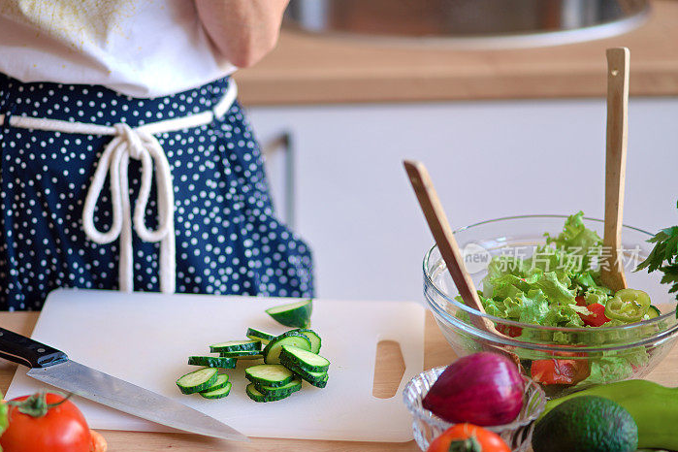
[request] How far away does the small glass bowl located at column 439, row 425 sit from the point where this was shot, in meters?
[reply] 1.021 meters
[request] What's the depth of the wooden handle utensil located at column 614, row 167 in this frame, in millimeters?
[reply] 1169 millimeters
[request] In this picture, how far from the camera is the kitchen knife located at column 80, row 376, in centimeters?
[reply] 116.0 centimeters
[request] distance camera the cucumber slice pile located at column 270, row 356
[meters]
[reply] 1.171 meters
